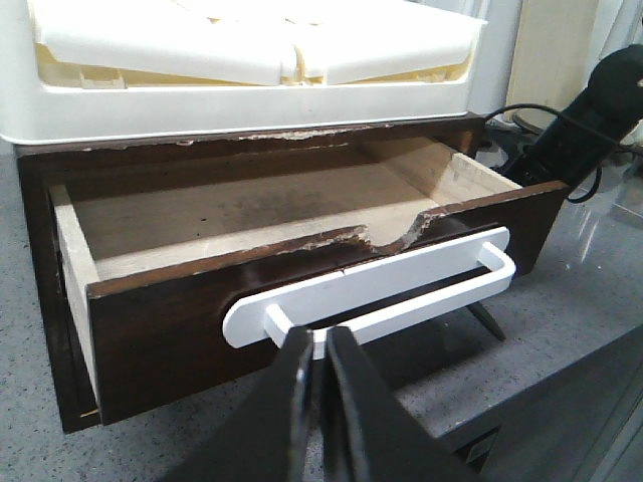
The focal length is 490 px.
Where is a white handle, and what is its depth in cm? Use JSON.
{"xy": [257, 316], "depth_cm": 23.5}
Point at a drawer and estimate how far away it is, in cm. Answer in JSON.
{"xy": [166, 241], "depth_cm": 33.9}
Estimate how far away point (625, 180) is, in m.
0.926
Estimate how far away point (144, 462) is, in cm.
33.2
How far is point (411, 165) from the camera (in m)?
0.472
